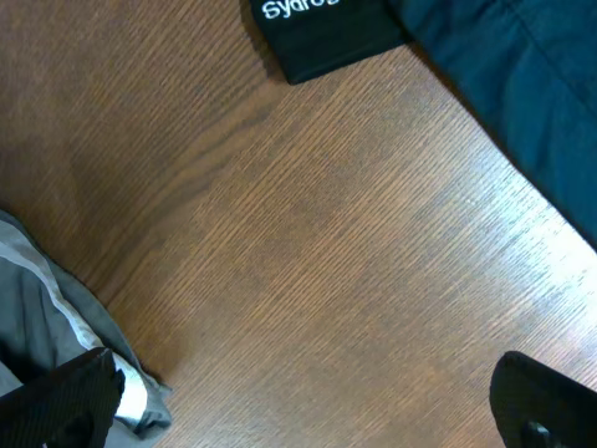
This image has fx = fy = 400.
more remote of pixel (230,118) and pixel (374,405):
Pixel (374,405)
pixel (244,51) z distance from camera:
21.3cm
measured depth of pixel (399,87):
21.5cm
